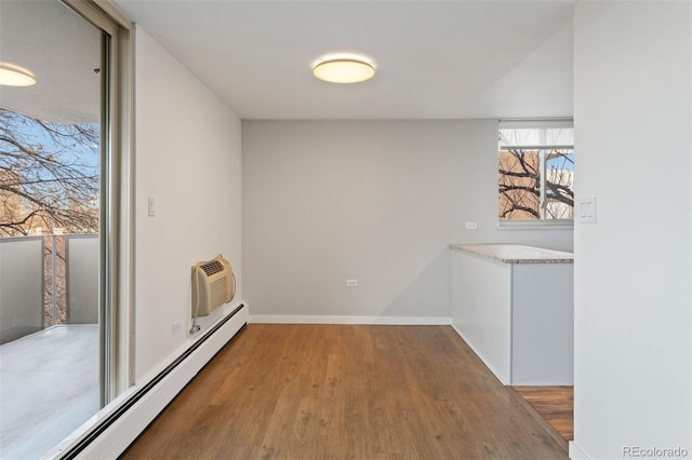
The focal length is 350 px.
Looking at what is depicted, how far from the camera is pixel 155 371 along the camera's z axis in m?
2.17

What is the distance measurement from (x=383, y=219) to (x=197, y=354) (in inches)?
91.3

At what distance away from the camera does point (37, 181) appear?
1.48 m

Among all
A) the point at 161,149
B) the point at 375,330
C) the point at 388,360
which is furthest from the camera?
the point at 375,330

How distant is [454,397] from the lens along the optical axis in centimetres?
235

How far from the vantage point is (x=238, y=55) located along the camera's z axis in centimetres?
239

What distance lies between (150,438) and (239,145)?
2.95 metres

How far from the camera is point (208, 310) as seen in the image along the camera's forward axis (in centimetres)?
276

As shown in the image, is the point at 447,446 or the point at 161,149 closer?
the point at 447,446

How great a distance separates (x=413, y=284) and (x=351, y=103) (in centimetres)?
209

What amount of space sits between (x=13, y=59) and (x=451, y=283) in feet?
12.6

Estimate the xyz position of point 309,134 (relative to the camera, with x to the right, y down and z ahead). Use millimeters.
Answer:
(-415, -1097, 4027)

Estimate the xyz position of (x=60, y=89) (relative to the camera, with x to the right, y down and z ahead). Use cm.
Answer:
(-129, -64, 158)

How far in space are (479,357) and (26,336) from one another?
9.88ft

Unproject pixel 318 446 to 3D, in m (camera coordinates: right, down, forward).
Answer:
(-0.14, 1.13, 1.83)

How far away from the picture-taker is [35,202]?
148cm

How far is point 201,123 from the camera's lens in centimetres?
291

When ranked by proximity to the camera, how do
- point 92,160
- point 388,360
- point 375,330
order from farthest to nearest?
1. point 375,330
2. point 388,360
3. point 92,160

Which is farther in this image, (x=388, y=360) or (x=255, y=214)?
(x=255, y=214)

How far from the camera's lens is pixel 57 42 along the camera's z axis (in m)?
1.57

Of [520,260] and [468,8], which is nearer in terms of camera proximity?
[468,8]

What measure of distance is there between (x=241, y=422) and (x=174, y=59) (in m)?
2.41

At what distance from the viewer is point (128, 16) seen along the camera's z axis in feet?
6.35
